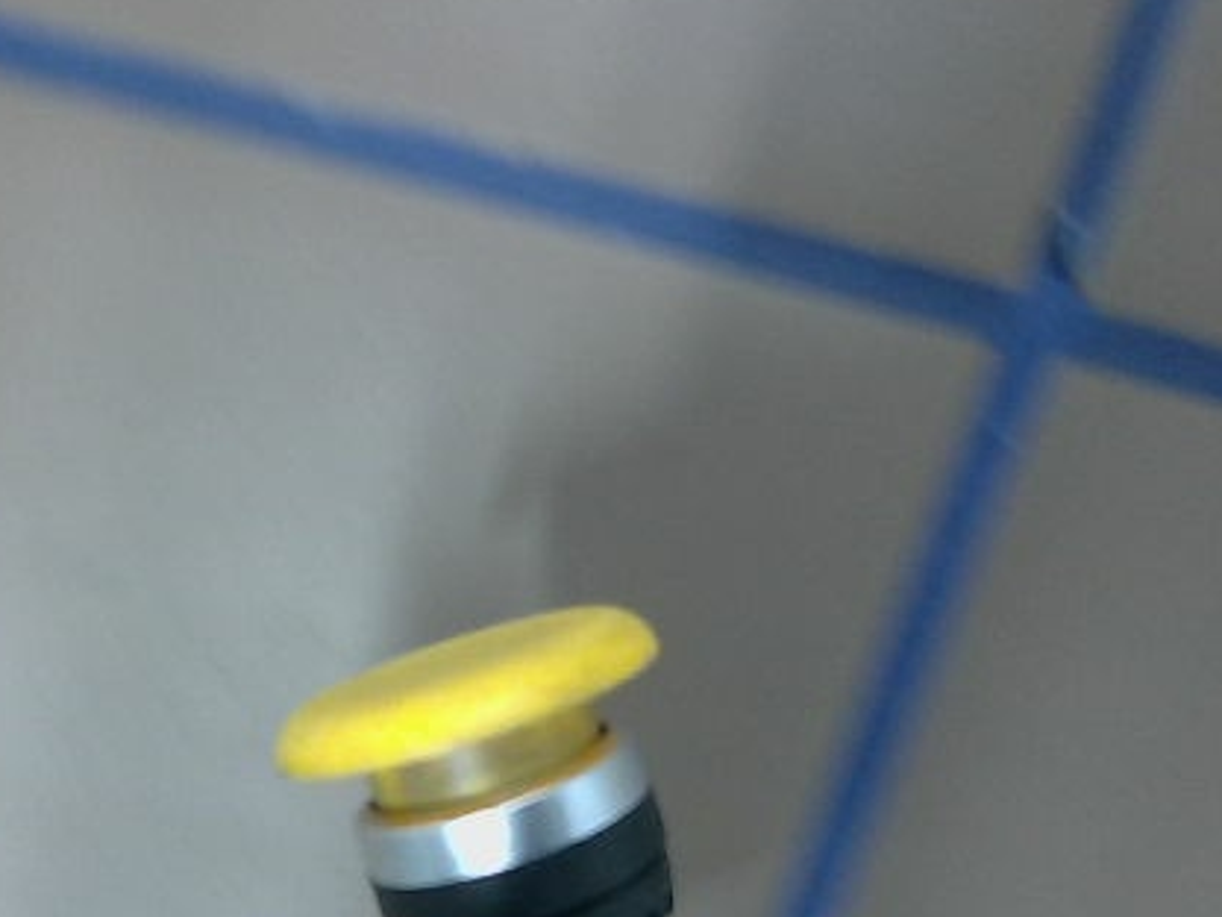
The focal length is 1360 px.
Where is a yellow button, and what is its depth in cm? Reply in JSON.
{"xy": [480, 686], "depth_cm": 15.0}
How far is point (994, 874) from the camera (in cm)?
26.8
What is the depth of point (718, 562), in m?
0.260
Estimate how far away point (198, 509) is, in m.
0.261
